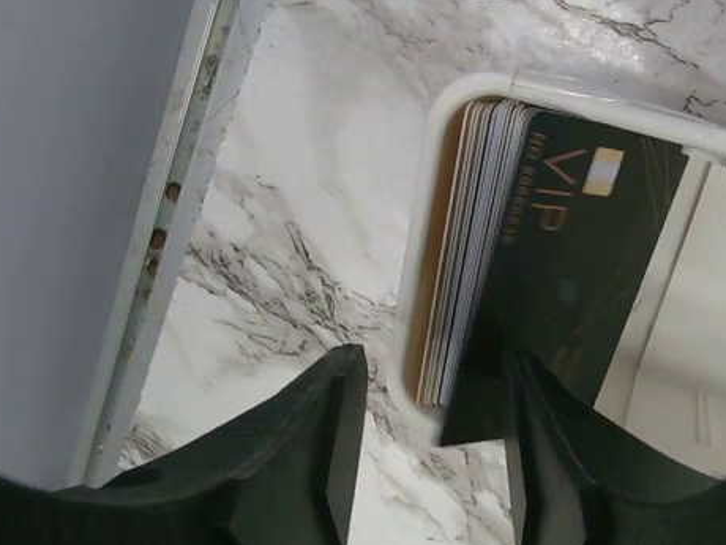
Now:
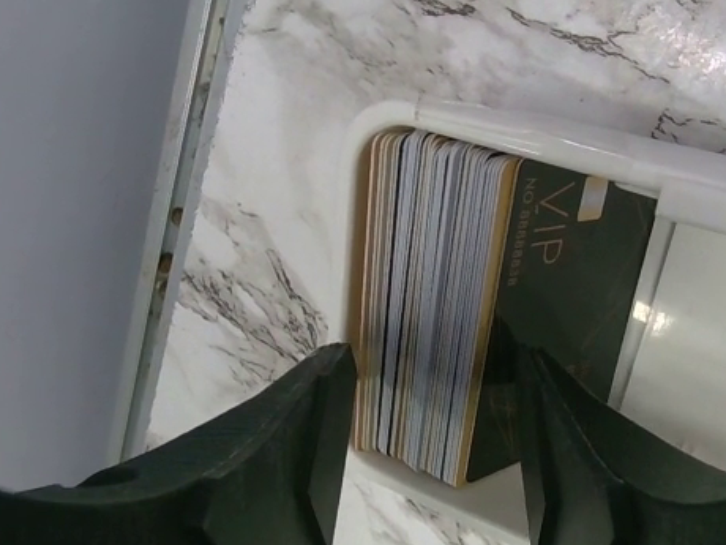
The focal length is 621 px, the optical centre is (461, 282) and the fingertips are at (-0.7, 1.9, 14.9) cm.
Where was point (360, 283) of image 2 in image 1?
[439, 242]
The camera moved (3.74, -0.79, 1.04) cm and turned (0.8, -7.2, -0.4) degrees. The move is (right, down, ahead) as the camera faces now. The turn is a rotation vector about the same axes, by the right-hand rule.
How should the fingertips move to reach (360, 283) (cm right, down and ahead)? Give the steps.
Same point in image 1: (439, 242)
Lens distortion: small
Without the rotation = (439, 242) rotated by (-0.8, 7.2, 0.4) degrees = (517, 251)
Shift in x = 517 - 360 = 157 px
Pixels from centre = 517 - 461 = 56 px
Depth = (focal length * move right - pixels from centre * move ahead) / shift = (621 * 3.74 - 56 * 1.04) / 157 = (2322.54 - 58.24) / 157 = 2264.3 / 157 = 14.4 cm
Right of the camera = (x - centre x) * depth / focal length = (360 - 461) * 14.4 / 621 = -2.3 cm
Down from the camera = (y - centre y) * depth / focal length = (283 - 282) * 14.4 / 621 = 0.0 cm
Offset = (right, down, depth) - fingertips = (-2.3, 0.0, 14.4) - (-0.7, 1.9, 14.9) = (-1.6, -1.9, -0.5) cm
Between the fingers? maybe
